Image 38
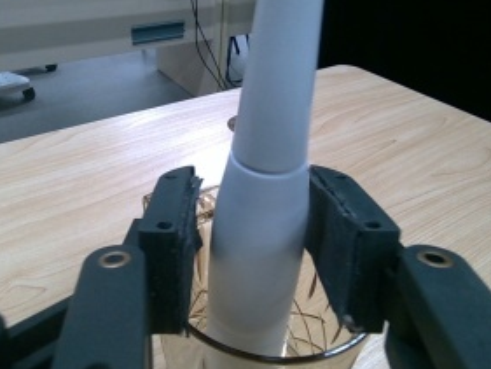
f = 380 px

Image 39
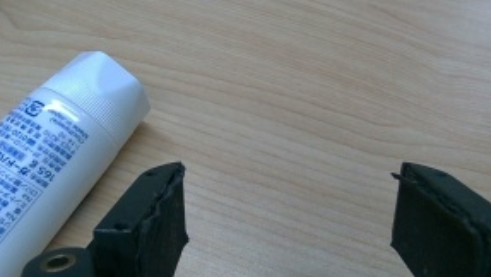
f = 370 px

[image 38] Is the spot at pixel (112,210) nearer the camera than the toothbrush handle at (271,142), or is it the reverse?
toothbrush handle at (271,142)
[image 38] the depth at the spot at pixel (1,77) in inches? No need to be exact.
58
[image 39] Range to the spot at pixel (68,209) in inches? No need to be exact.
6
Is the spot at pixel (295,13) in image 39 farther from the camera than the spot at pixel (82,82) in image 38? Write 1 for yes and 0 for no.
0
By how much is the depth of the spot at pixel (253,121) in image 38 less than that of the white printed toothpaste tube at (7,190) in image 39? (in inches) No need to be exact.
2
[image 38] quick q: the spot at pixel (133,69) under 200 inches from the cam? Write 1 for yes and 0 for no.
1
